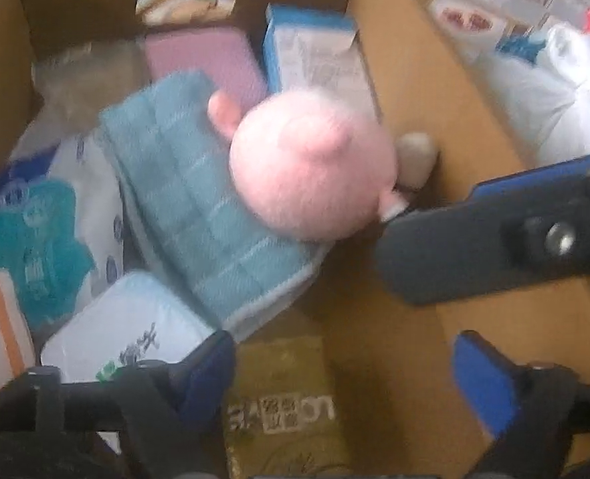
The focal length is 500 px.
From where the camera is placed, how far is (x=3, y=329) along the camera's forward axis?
0.18 meters

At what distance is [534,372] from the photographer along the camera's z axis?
3.80 inches

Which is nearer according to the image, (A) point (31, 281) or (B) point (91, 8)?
(A) point (31, 281)

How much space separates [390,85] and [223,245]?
14.8 cm

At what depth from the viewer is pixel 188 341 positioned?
0.623 feet

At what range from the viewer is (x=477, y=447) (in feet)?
0.71

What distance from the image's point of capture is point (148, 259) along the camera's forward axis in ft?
0.83

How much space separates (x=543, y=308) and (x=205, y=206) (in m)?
0.17

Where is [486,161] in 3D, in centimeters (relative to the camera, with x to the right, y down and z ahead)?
(8.5, -3.4, 20.8)

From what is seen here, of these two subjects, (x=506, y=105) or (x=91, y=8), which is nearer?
(x=506, y=105)

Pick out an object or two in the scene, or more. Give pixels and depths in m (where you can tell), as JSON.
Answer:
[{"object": "yellow packet", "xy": [283, 410], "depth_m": 0.206}, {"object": "pink plush pig", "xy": [310, 162], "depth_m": 0.207}, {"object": "blue carton", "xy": [314, 49], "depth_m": 0.334}, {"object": "blue folded towel", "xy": [200, 203], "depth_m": 0.257}, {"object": "pink cloth", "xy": [207, 62]}]

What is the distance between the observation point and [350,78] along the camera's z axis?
331 mm

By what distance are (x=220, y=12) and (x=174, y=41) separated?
0.139ft

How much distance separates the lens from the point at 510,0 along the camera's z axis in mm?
552

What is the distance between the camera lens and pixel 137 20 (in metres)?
0.34

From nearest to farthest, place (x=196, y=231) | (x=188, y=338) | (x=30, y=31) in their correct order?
(x=188, y=338) < (x=196, y=231) < (x=30, y=31)

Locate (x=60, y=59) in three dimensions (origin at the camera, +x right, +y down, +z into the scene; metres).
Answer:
(-0.179, -0.131, 0.328)

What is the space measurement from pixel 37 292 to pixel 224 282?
9.3 cm
